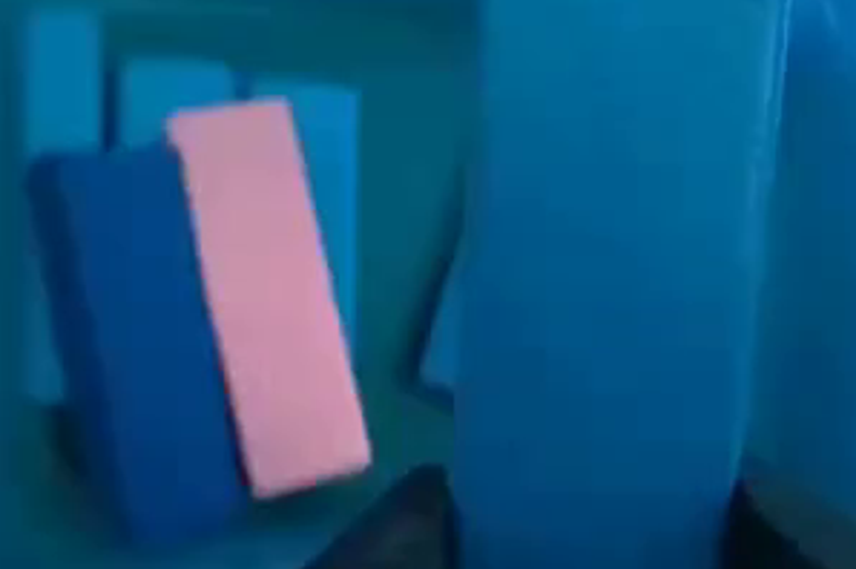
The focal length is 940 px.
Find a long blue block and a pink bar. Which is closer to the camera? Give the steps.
Long blue block: at (621, 216), depth: about 9.0 cm
Pink bar: at (265, 297), depth: about 18.8 cm
Compare the depths: 9.0 < 18.8
Closer to the camera: long blue block
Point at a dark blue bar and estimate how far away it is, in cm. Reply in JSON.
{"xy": [119, 346], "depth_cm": 17.3}
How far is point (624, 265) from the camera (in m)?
0.090
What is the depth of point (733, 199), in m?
0.089
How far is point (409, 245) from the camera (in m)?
0.217
